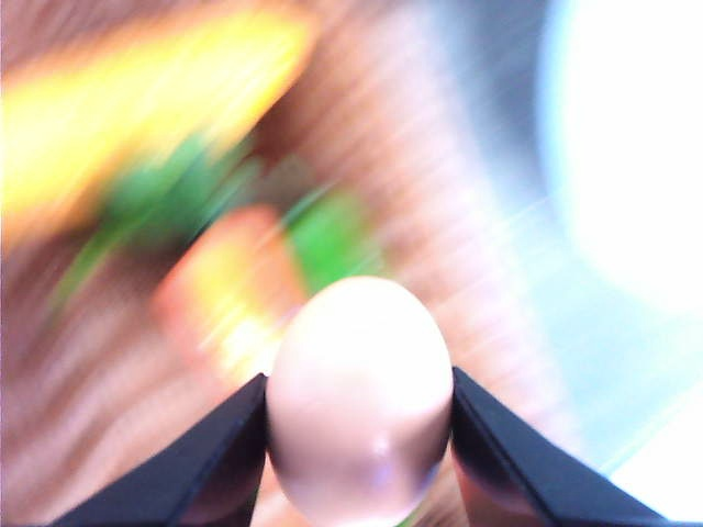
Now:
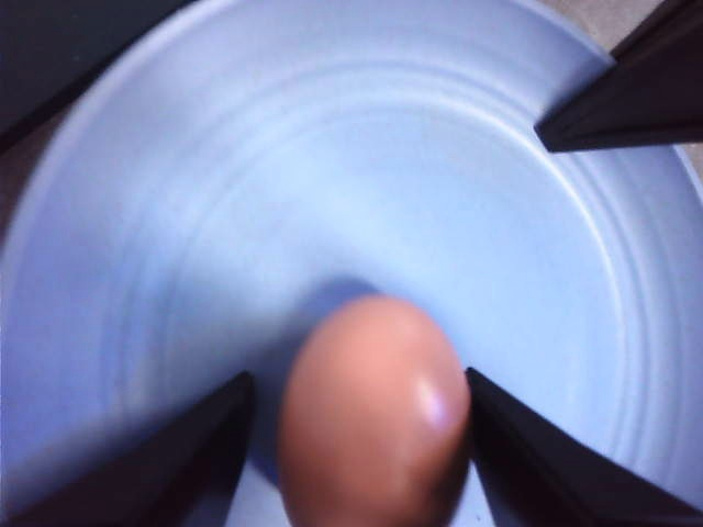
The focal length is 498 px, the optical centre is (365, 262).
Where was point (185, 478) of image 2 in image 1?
on the gripper
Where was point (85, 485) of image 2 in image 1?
on the gripper
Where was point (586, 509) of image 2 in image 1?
on the gripper
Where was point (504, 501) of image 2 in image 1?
on the gripper
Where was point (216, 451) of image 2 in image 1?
on the gripper
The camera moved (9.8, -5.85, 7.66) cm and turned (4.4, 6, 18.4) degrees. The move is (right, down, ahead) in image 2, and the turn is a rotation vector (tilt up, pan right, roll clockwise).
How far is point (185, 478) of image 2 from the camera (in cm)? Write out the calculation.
Same point in image 1: it moves with the camera, so can't triangulate
Estimated depth ≈ 8.4 cm
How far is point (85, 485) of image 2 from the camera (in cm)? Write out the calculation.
Same point in image 1: it moves with the camera, so can't triangulate
Estimated depth ≈ 7.5 cm
